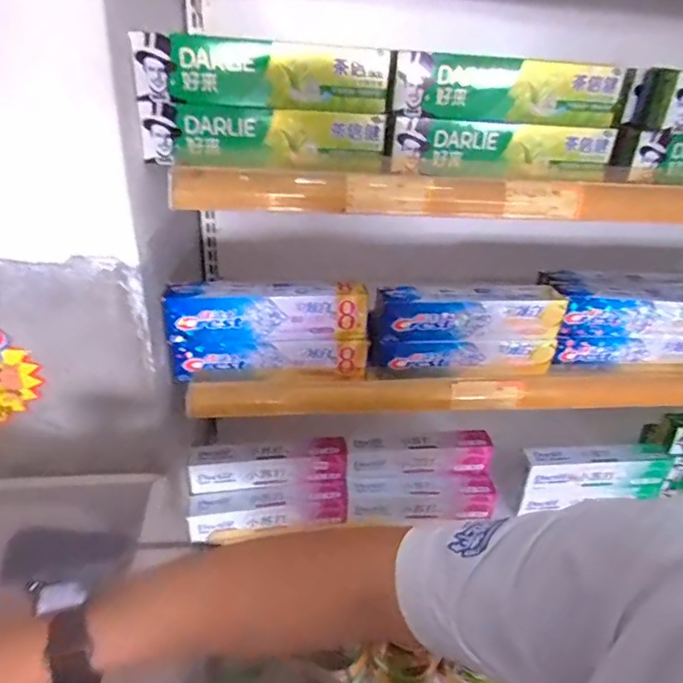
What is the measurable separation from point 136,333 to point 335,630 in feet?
1.065

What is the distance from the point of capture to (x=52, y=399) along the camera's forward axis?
1.732 feet

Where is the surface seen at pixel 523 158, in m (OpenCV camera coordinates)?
(0.192, -0.193, 0.535)

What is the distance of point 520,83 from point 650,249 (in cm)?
66.6

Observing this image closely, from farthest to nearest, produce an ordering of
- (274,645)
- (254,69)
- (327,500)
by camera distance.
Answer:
(327,500) → (254,69) → (274,645)

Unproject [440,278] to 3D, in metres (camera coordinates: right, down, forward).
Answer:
(0.200, -0.128, 1.022)

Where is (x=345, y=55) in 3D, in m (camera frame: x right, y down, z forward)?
(0.004, -0.282, 0.498)

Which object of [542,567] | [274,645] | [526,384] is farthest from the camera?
[526,384]

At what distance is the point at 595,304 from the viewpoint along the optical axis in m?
0.654

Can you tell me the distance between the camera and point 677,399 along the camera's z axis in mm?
705

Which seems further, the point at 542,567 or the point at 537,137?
the point at 537,137

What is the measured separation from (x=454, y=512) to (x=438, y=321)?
344mm

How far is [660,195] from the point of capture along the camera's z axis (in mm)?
581

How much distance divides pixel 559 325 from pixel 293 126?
0.413 m

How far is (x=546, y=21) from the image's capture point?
32.13 inches

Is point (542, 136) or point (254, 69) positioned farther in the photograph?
point (542, 136)

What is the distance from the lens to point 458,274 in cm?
101.8

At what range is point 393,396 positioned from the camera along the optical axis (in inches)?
25.57

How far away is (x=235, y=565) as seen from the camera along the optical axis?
1.254ft

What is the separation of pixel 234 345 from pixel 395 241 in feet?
1.518

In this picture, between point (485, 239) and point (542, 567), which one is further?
point (485, 239)

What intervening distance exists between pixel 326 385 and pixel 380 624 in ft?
0.994

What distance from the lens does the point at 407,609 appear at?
1.143ft
